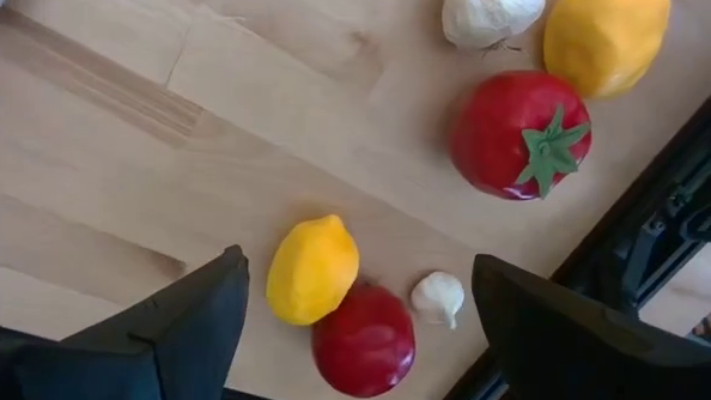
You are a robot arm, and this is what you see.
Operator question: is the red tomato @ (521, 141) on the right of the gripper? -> Yes.
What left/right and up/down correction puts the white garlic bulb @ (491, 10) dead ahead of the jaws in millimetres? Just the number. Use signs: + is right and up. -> 61, 75
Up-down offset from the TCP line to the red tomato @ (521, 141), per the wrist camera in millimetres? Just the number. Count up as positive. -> 17
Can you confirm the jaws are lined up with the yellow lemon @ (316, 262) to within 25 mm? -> No.
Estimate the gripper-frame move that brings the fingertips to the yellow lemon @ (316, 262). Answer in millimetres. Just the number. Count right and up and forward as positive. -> -18, -52, 92
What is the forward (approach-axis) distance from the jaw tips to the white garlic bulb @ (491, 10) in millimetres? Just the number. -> 94
